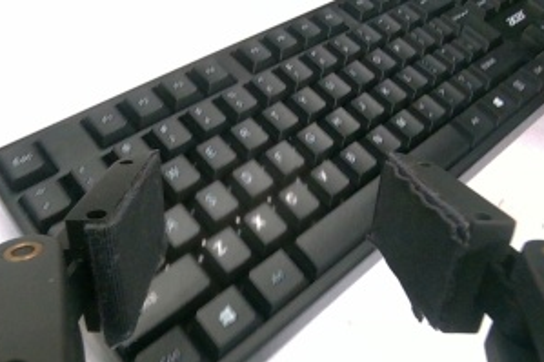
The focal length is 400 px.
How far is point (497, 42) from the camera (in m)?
0.24
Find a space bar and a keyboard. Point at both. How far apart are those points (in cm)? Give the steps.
Space bar: at (335, 233), depth ≈ 15.9 cm
Keyboard: at (419, 77), depth ≈ 21.0 cm
Gap across the image ≈ 9.9 cm
Depth gap = 21.0 - 15.9 = 5.1 cm
Straight-line distance = sqrt(gap across the image^2 + depth gap^2) = sqrt(9.9^2 + 5.1^2) = 11.1 cm
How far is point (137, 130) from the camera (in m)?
0.17
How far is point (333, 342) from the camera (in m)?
0.15
